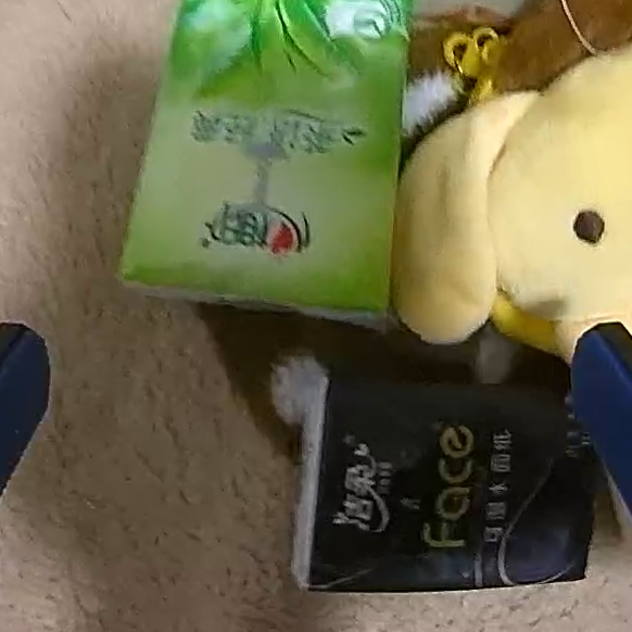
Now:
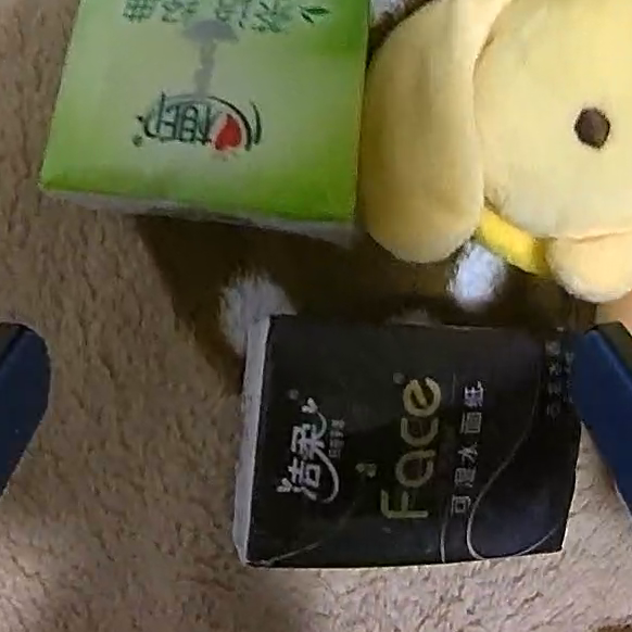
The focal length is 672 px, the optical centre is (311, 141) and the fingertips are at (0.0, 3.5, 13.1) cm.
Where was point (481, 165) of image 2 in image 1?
[494, 260]
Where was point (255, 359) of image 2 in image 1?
[314, 413]
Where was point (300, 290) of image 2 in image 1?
[341, 368]
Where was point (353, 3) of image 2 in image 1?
[386, 125]
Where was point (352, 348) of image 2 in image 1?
[398, 400]
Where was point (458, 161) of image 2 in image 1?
[475, 256]
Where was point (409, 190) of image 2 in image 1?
[434, 282]
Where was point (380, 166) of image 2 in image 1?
[409, 262]
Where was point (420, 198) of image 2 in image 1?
[443, 288]
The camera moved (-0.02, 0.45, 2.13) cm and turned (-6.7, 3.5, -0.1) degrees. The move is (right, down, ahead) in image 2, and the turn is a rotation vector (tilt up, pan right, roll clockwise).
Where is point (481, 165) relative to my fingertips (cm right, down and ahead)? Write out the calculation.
In image 1: (494, 260)
Lens distortion: too large to triangulate
Depth by eye ~ 11.4 cm
Right of the camera = (x - centre x) * depth / focal length = (481 - 311) * 11.4 / 672 = 2.9 cm
Down from the camera = (y - centre y) * depth / focal length = (165 - 141) * 11.4 / 672 = 0.4 cm
From the fingertips = (right, down, depth) - fingertips = (2.9, 0.4, 11.4) - (0.0, 3.5, 13.1) = (2.9, -3.1, -1.7) cm
Would closing now pinch that exact spot? no
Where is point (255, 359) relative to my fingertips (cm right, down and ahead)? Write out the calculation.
In image 1: (314, 413)
Lens distortion: too large to triangulate
Depth by eye ~ 11.1 cm
Right of the camera ~ -1.0 cm
Down from the camera ~ 3.8 cm
From the fingertips = (right, down, depth) - fingertips = (-1.0, 3.8, 11.1) - (0.0, 3.5, 13.1) = (-1.0, 0.3, -2.0) cm
Would closing now pinch that exact spot? yes
